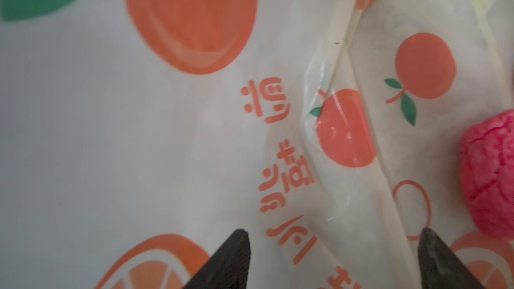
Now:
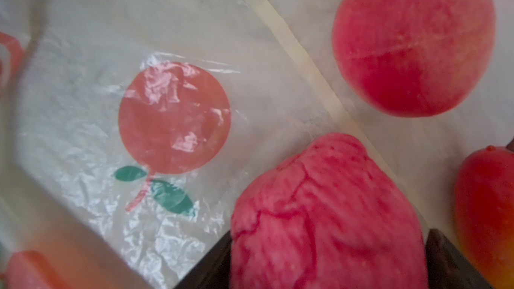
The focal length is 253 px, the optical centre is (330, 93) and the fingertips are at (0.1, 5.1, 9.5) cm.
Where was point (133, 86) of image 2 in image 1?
[411, 38]
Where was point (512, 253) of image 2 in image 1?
out of view
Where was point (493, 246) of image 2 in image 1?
out of view
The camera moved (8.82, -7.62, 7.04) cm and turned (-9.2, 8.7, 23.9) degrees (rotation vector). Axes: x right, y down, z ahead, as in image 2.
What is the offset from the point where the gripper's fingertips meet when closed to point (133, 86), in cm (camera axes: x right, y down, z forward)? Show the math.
Match in image 1: (411, 38)
Lens distortion: small
Corrected for the turn = (411, 38) rotated by (9.2, -8.7, -23.9) degrees = (337, -25)
Shift in x = 337 - 133 = 204 px
Pixels from centre = 337 - 330 = 7 px
Depth = (focal length · move right - pixels from centre · move ahead) / shift = (253 · 8.82 - 7 · 7.04) / 204 = (2231.46 - 49.28) / 204 = 2182.18 / 204 = 10.7 cm
Right of the camera = (x - centre x) · depth / focal length = (133 - 330) · 10.7 / 253 = -8.3 cm
Down from the camera = (y - centre y) · depth / focal length = (86 - 93) · 10.7 / 253 = -0.3 cm
Offset = (right, down, depth) - fingertips = (-8.3, -0.3, 10.7) - (0.1, 5.1, 9.5) = (-8.4, -5.4, 1.2) cm
If I closed now, would that point be between the fingertips? no
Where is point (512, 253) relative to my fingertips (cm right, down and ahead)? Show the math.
Match in image 1: out of view, so can't triangulate
Depth ≈ 11.1 cm
Right of the camera ≈ 8.1 cm
Down from the camera ≈ 6.5 cm
Offset = (right, down, depth) - fingertips = (8.1, 6.5, 11.1) - (0.1, 5.1, 9.5) = (8.0, 1.4, 1.6) cm
If I closed now, would that point be between the fingertips? no
